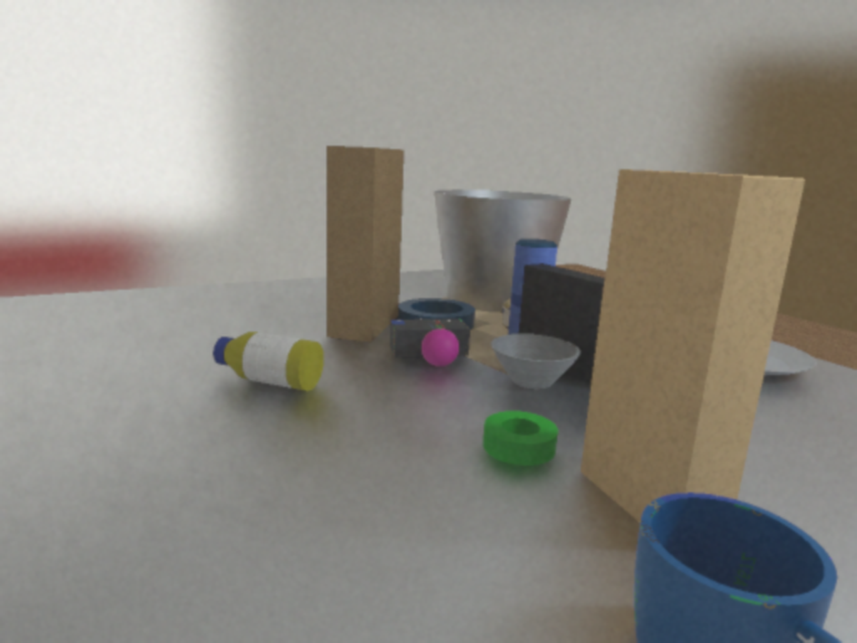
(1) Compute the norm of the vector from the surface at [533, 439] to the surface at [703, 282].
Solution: ~19 cm.
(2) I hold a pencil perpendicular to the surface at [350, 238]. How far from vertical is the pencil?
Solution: ~90°.
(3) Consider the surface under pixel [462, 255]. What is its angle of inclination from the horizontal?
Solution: ~79°.
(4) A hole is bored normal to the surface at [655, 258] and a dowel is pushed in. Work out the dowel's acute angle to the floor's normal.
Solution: ~90°.
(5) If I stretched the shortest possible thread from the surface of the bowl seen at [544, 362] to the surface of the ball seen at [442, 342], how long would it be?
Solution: ~4 cm.
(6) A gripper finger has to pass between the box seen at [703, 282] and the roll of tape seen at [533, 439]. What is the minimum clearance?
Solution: ~3 cm.
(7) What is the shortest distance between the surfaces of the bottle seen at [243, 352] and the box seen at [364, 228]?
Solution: ~13 cm.
